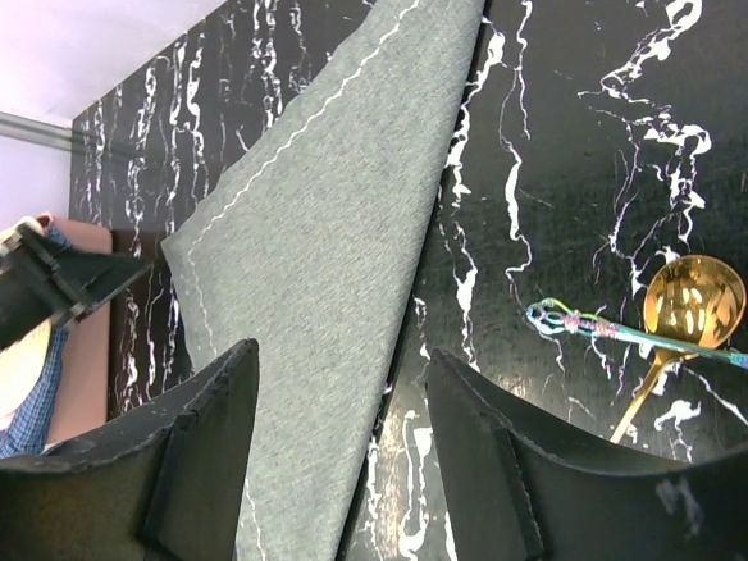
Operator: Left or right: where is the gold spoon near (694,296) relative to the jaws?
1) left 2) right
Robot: 2) right
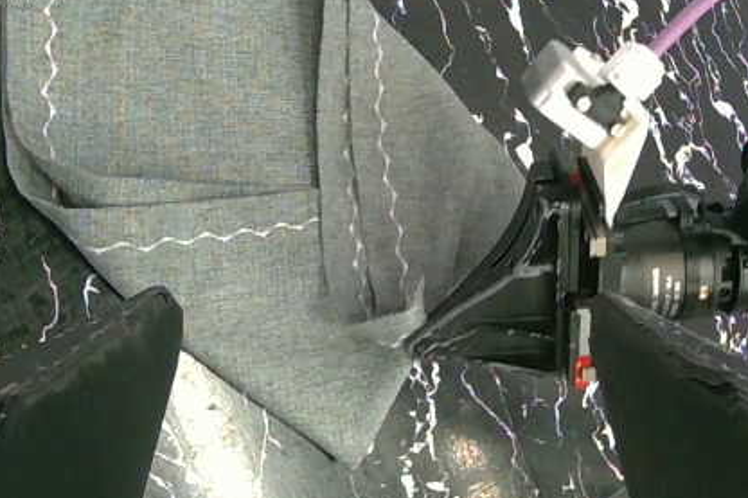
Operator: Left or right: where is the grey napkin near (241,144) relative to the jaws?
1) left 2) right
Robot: 1) left
